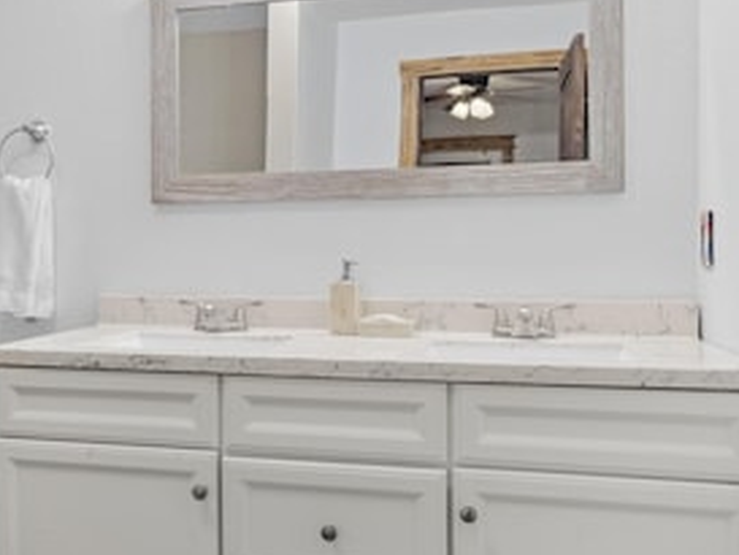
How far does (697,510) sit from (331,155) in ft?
3.86

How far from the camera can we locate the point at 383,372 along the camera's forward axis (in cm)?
166

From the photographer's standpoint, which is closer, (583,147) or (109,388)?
(109,388)

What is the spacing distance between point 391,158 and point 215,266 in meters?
0.55

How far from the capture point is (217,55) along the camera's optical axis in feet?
7.61

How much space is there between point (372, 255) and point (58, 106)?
0.99 metres

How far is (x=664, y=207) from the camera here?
2154 millimetres

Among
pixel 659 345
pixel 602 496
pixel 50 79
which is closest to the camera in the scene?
pixel 602 496

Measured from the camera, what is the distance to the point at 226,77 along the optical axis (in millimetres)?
2317

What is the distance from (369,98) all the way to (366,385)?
867 mm

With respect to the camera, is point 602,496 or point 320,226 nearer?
point 602,496

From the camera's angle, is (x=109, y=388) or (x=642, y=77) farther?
(x=642, y=77)

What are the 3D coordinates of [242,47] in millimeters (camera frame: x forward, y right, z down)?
(2312, -341, -607)

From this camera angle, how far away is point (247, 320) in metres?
2.28

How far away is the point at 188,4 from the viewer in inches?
91.3

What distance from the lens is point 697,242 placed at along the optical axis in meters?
2.14

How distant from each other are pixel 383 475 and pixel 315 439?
5.6 inches

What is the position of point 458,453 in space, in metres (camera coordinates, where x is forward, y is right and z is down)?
(1.64, 0.16, 0.32)

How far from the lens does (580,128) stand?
2163 millimetres

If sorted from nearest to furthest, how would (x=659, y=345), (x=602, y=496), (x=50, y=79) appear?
(x=602, y=496) < (x=659, y=345) < (x=50, y=79)

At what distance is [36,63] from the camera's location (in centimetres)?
243

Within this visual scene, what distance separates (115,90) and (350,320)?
3.04ft

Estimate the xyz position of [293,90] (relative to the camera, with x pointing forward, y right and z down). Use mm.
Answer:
(2286, -203, -484)
